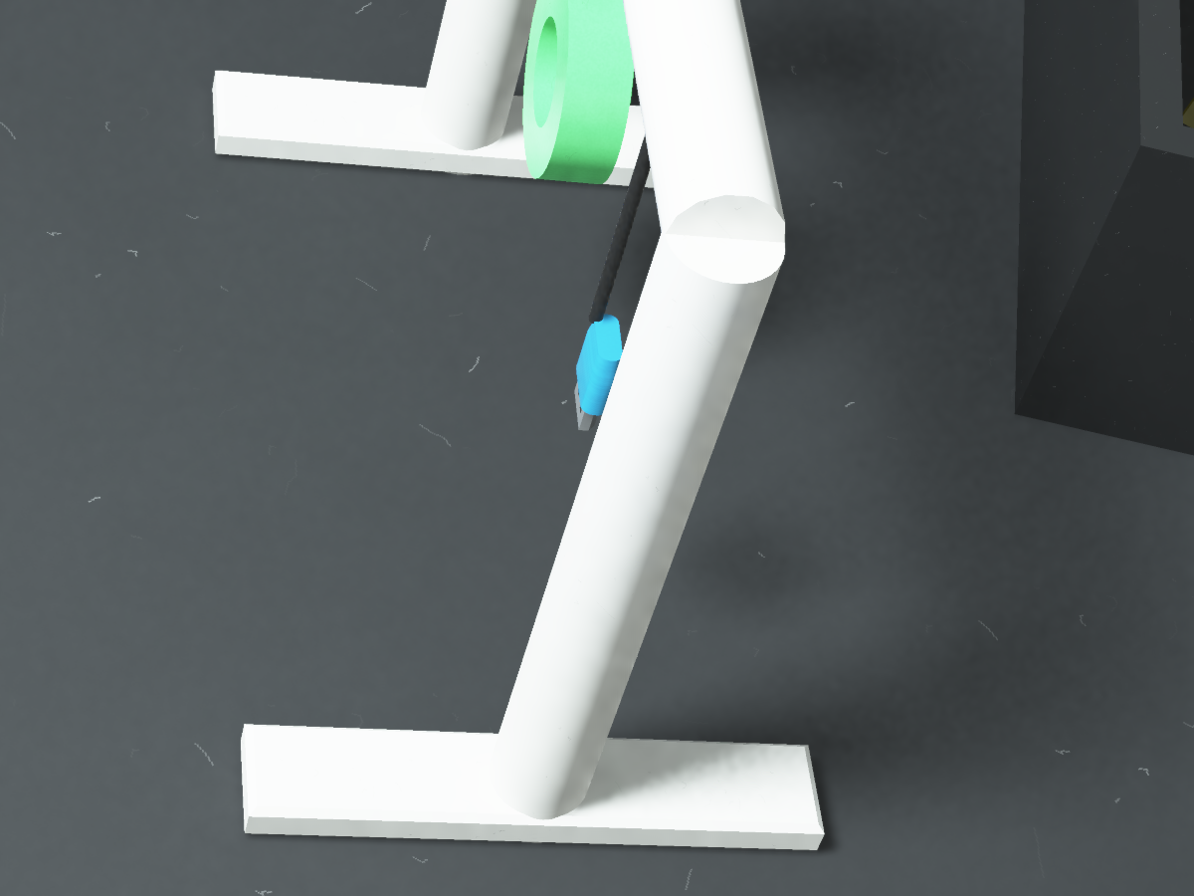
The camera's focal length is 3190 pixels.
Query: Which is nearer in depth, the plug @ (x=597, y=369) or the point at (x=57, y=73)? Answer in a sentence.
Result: That's the plug @ (x=597, y=369).
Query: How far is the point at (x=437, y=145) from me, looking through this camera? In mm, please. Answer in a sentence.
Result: It's roughly 1028 millimetres from the lens.
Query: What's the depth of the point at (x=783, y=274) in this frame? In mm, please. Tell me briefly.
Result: Estimated at 1040 millimetres.
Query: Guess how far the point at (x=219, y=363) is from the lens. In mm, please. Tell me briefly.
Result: About 962 millimetres from the camera.
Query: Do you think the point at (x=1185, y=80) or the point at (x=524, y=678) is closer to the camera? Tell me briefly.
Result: The point at (x=524, y=678), it seems.
